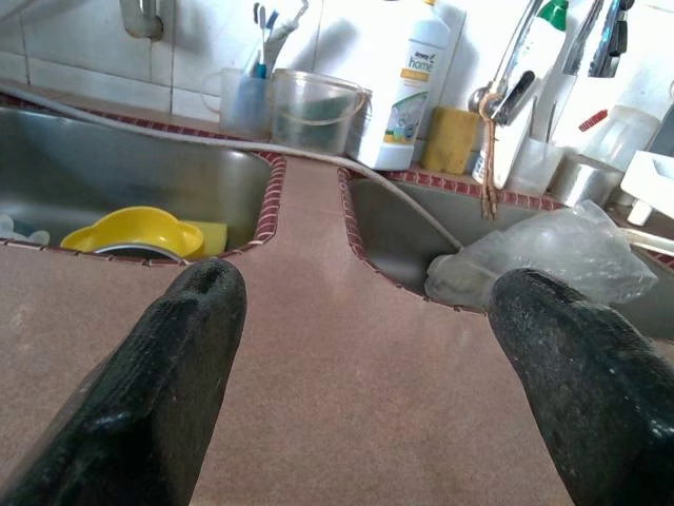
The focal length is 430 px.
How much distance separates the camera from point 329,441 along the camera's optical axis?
181 mm

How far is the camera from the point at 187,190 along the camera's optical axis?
581 mm

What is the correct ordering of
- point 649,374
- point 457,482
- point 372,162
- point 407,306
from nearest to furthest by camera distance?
point 649,374
point 457,482
point 407,306
point 372,162

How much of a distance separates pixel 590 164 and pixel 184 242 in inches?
23.07

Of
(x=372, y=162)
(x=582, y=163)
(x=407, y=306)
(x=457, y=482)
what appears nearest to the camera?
(x=457, y=482)

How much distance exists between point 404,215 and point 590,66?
280 mm

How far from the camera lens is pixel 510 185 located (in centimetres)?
64.4

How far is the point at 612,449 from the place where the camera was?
2.46 inches

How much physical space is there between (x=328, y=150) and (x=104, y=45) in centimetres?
34.2

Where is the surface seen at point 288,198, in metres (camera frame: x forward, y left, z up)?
(0.423, 0.051, 0.052)

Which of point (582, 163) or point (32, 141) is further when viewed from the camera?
point (582, 163)

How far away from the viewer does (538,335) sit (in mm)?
82

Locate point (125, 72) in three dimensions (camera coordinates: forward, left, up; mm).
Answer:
(593, 301, 251)

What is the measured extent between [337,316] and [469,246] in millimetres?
385

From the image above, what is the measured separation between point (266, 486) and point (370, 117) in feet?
1.594

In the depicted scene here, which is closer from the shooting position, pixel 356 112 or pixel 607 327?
pixel 607 327

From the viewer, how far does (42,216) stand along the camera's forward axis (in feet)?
1.863

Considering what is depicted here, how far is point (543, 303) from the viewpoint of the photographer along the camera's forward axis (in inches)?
3.27

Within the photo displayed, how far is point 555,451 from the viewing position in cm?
7.7

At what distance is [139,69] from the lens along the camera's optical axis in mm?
592

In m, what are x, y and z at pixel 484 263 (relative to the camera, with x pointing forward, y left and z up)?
(0.560, -0.192, -0.017)

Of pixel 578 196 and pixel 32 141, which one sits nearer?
pixel 32 141

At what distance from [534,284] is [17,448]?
0.179 meters
